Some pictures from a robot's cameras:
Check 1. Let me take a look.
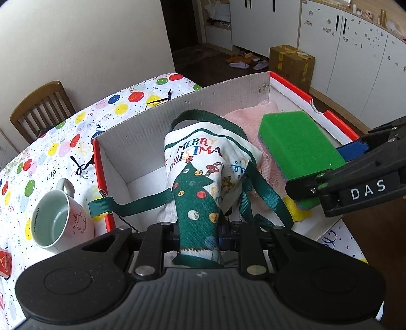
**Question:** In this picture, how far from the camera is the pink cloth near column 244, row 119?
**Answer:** Around 217 millimetres

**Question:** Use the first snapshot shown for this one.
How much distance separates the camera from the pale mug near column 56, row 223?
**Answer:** Around 221 millimetres

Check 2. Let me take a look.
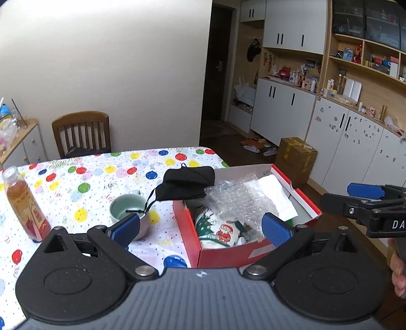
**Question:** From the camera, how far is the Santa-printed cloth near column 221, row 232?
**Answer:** Around 313 millimetres

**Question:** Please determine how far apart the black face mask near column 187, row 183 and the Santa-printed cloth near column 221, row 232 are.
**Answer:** Around 111 millimetres

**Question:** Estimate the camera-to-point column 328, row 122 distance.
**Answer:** Around 1513 millimetres

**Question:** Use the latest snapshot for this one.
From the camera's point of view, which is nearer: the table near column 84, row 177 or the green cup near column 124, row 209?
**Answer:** The green cup

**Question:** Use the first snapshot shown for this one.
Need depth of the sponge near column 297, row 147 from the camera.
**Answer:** Around 163 millimetres

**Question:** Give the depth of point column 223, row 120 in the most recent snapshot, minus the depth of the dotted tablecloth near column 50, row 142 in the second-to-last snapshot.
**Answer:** 2860 millimetres

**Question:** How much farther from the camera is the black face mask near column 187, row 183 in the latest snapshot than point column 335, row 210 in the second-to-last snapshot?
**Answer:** 278 millimetres

